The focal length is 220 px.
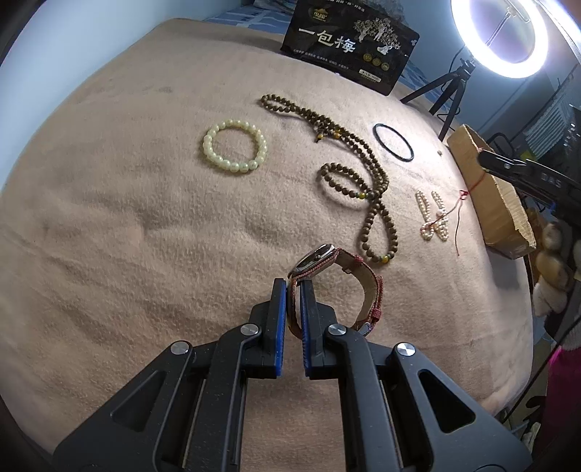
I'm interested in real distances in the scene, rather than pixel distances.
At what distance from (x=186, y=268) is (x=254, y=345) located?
0.083 metres

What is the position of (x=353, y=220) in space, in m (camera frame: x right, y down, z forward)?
(0.054, -0.008, 0.189)

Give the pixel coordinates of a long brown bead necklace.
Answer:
[360, 182]

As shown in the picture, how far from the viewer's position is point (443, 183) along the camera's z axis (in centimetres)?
28.1

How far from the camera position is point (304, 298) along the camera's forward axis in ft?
0.333

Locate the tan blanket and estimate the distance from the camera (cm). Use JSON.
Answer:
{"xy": [145, 236], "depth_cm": 13.1}

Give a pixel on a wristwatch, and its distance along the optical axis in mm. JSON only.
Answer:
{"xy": [320, 259], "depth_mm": 126}

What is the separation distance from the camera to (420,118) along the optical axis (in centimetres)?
38.3

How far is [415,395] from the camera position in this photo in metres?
0.042

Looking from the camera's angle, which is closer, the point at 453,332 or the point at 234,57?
the point at 453,332

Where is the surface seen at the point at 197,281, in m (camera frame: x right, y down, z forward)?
(-0.060, 0.033, 0.131)

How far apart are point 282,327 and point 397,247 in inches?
5.94

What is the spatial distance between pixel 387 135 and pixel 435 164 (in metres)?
0.101

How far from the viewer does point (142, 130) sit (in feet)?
0.536

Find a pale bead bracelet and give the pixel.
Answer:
(234, 151)

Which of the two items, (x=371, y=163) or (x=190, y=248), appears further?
(x=371, y=163)

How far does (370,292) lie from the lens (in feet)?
0.399

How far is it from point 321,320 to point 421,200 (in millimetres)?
219

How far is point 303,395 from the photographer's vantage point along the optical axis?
118 millimetres

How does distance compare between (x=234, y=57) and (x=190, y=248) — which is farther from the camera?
(x=234, y=57)

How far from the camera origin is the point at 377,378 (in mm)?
52

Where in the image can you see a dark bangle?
[394, 142]
